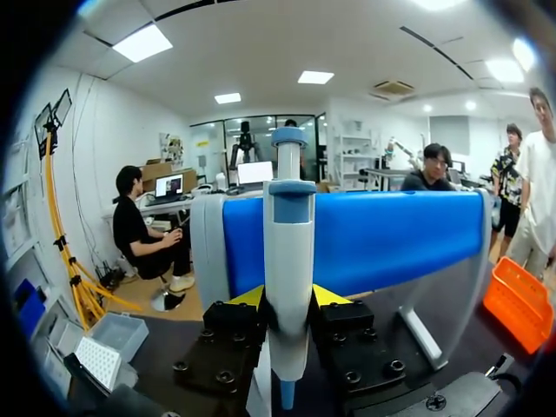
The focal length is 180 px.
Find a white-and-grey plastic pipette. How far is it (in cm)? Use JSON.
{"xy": [288, 235], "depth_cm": 8.2}
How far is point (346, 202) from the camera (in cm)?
10.9
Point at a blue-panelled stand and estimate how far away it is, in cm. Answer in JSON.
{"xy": [391, 239], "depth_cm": 11.0}
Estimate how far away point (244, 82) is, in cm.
293.5
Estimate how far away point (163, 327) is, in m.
0.268
